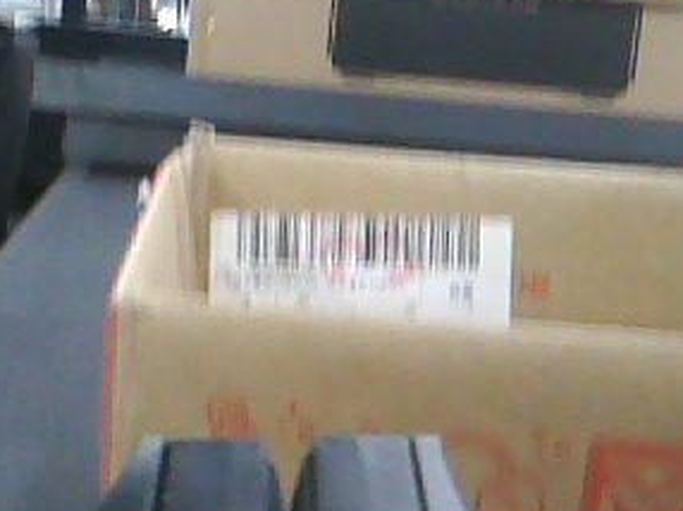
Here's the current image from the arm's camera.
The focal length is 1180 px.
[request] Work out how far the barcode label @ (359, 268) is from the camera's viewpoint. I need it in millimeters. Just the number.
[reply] 388
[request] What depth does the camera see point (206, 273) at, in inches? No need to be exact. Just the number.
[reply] 15
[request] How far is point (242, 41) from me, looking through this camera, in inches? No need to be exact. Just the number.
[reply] 38
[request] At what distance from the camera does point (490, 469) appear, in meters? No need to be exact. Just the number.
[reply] 0.24
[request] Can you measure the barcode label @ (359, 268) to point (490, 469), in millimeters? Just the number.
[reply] 151
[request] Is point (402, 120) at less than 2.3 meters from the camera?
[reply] yes
